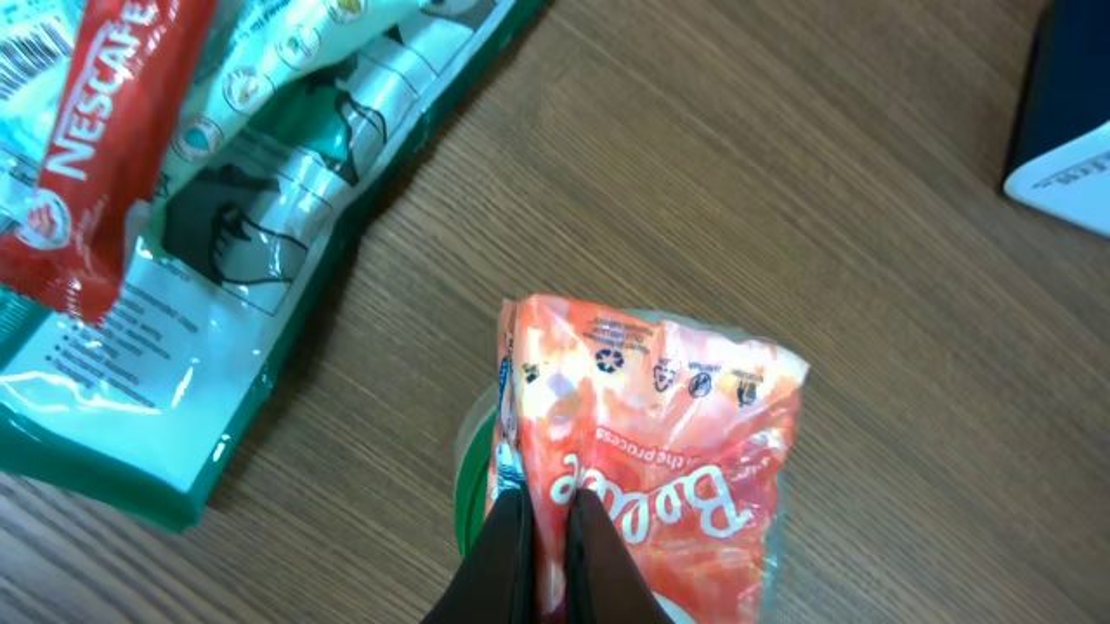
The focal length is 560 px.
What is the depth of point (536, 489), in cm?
8.7
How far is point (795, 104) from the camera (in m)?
0.228
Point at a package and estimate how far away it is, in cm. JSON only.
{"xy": [649, 415], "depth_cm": 9.4}
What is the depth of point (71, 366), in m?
0.161
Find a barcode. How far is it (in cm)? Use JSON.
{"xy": [32, 49], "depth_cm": 14.5}
